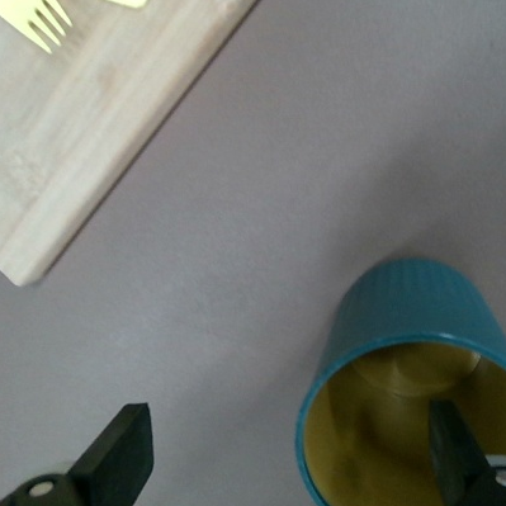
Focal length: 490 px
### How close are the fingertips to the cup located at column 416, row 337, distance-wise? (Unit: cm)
About 5.0cm

